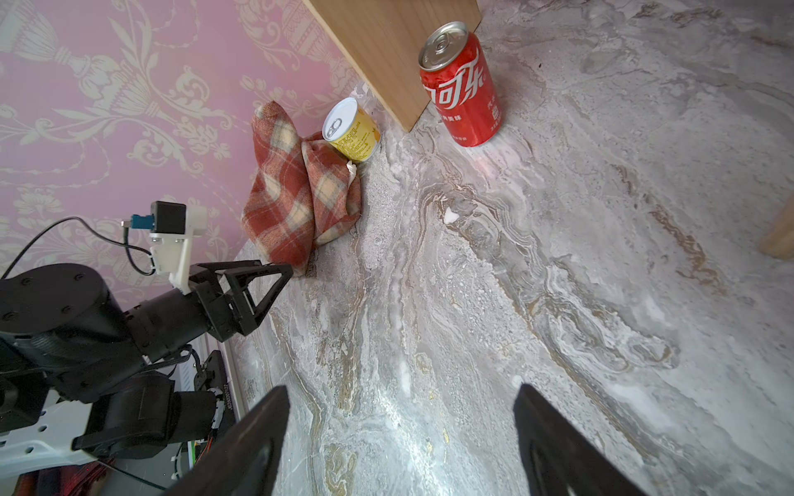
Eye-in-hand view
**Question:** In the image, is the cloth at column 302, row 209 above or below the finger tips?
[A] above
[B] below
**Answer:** A

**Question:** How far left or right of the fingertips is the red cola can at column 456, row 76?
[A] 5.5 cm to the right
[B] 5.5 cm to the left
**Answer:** A

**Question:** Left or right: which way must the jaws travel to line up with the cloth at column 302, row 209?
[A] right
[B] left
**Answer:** B

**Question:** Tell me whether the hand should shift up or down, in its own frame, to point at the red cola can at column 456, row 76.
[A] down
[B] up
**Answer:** B

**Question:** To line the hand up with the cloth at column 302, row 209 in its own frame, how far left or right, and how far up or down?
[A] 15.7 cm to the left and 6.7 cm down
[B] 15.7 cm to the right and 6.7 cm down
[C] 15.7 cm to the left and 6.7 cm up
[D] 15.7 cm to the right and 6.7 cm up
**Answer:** A

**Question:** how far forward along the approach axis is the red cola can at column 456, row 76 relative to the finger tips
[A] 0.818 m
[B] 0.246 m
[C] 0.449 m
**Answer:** B

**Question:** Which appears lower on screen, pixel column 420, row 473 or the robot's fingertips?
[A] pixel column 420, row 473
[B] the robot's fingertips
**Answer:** A

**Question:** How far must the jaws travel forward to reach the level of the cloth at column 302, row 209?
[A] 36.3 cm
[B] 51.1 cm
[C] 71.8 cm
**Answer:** A

